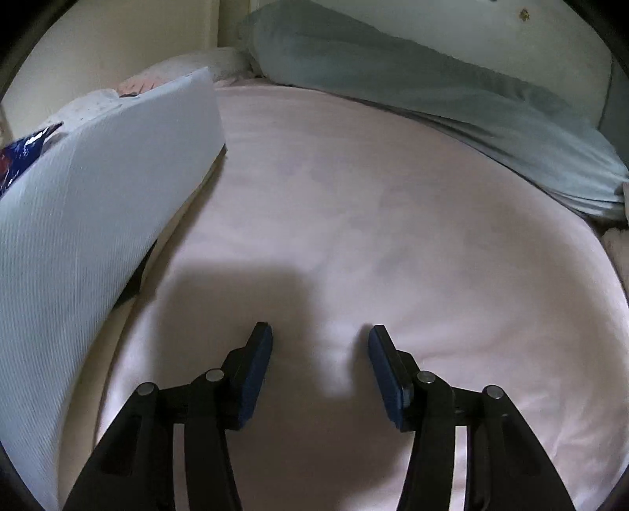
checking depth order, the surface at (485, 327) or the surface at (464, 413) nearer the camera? The surface at (464, 413).
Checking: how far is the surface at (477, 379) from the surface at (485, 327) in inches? 1.6 in.
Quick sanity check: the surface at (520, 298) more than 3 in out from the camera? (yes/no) Yes.
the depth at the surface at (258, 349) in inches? 3.8 in.
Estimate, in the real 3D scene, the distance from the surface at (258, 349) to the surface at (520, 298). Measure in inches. 8.5 in.
